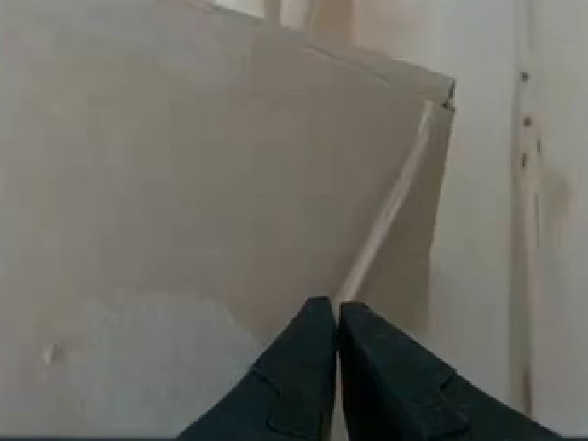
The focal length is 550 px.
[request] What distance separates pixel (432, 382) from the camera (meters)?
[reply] 0.072 m
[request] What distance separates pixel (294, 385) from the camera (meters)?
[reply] 0.070 m
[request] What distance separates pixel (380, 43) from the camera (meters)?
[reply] 0.307 m
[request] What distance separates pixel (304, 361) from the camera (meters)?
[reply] 0.077 m
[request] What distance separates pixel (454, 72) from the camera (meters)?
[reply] 0.294 m
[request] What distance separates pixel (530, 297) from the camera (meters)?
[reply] 0.252 m
